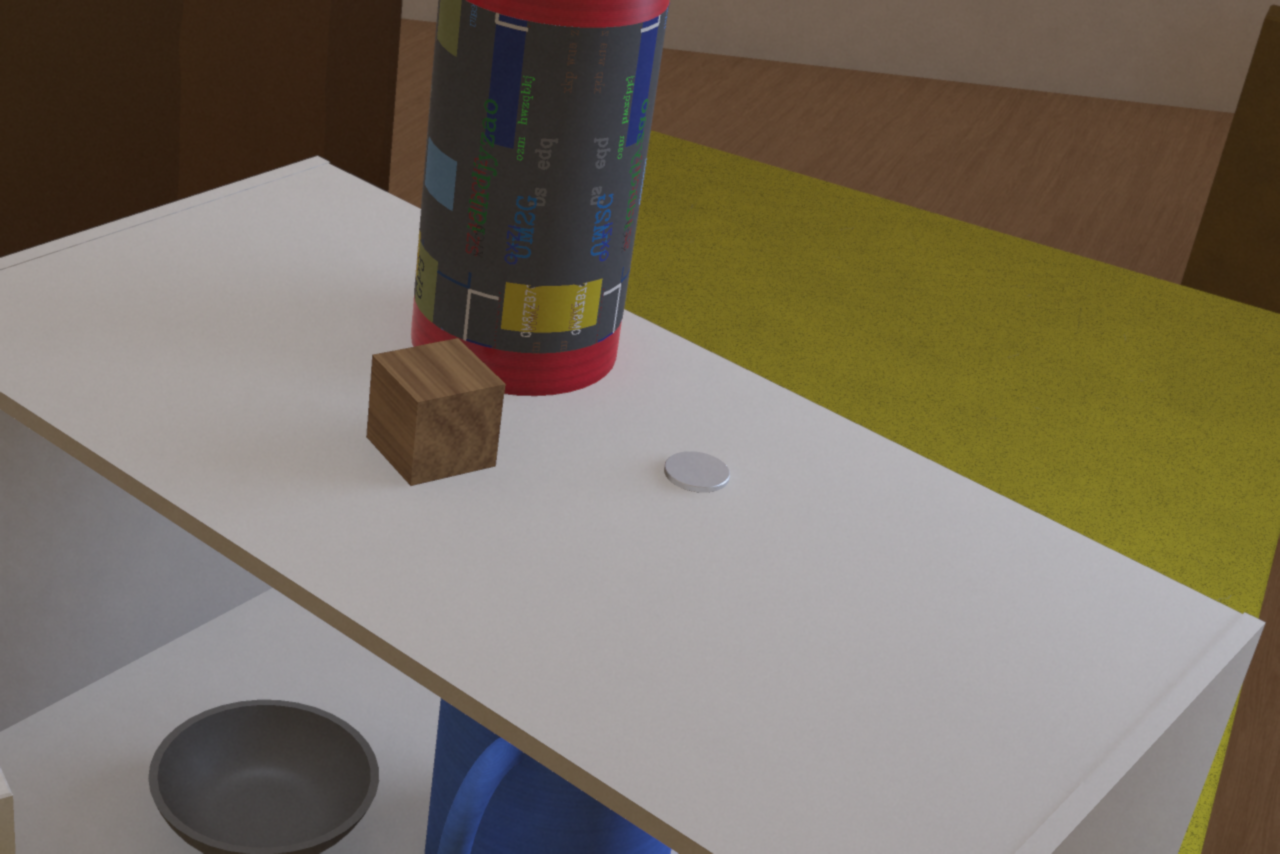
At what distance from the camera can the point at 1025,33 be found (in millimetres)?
3962

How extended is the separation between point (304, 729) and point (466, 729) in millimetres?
106

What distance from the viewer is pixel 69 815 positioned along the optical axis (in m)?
0.661

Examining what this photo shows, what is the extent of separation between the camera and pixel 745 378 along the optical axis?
608mm

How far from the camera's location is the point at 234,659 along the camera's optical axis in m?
0.743

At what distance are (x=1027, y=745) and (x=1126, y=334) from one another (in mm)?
1105

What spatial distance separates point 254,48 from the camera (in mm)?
1589

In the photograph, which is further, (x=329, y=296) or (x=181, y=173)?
(x=181, y=173)

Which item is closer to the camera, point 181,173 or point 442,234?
point 442,234

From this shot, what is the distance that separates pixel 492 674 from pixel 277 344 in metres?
0.166

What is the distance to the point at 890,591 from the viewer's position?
51.8 centimetres

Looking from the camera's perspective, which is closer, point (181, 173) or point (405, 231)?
point (405, 231)

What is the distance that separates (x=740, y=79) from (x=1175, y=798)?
11.194 feet

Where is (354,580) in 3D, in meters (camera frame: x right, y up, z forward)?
(-0.073, -0.039, 0.490)

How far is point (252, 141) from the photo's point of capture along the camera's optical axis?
5.358ft

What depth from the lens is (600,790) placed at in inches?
17.30

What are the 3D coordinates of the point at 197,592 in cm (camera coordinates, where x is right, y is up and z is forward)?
(-17.2, -6.4, 74.7)

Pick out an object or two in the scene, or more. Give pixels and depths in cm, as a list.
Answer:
- coin (696, 471): 55.3 cm
- bowl (263, 779): 68.3 cm
